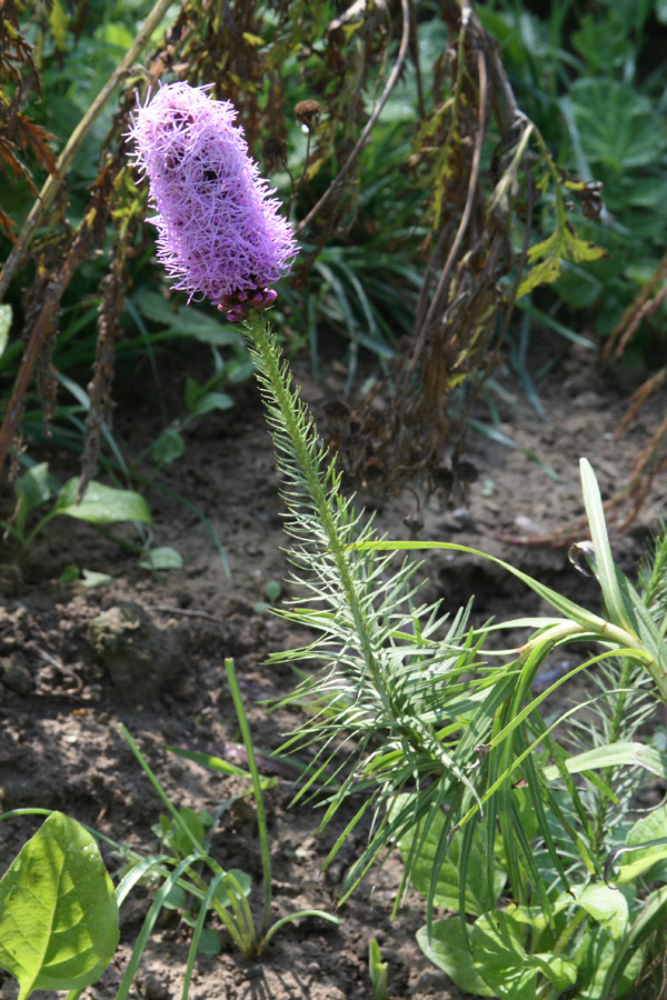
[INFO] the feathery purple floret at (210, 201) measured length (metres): 0.100
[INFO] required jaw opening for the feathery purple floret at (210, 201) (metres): 0.050
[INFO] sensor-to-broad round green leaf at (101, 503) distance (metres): 1.018
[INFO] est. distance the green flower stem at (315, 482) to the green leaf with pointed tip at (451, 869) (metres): 0.279
